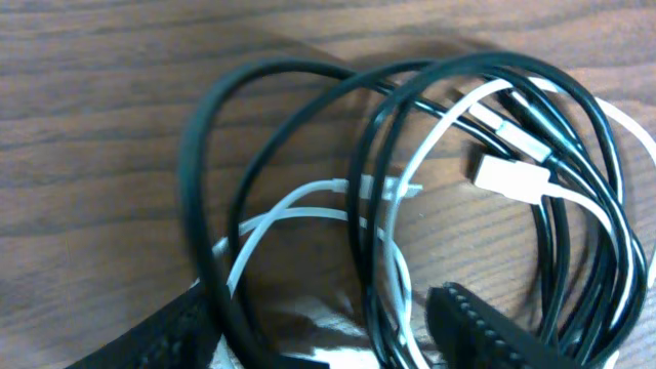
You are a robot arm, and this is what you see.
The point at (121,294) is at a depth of 10.2 cm.
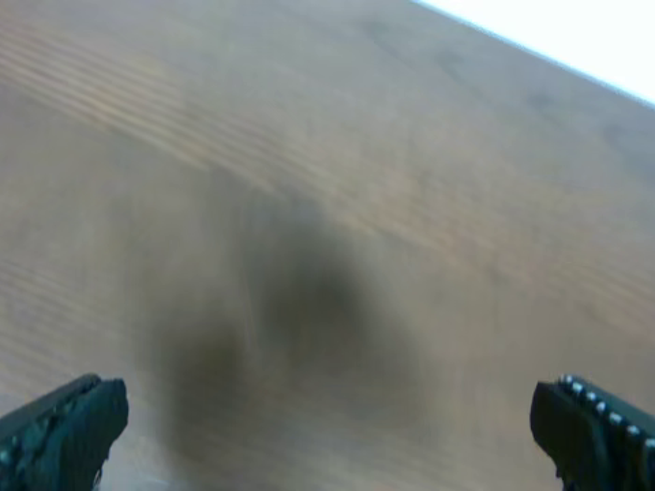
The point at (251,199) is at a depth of 31.4 cm.
